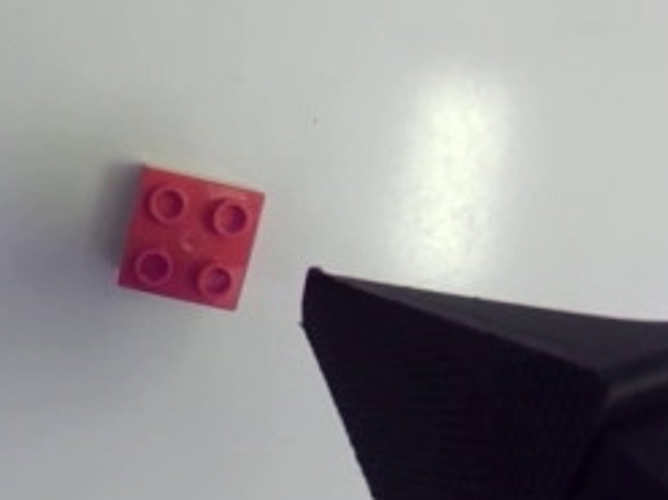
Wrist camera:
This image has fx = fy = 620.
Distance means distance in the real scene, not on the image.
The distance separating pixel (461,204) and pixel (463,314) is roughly 12.1 centimetres.
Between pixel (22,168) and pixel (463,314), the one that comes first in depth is pixel (463,314).
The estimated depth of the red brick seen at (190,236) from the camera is 15.2 centimetres.
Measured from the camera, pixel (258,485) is 19.1 centimetres away.
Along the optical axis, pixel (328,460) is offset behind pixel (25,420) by 2.9 centimetres.
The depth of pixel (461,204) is 19.2 centimetres.
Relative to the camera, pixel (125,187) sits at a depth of 16.3 centimetres.
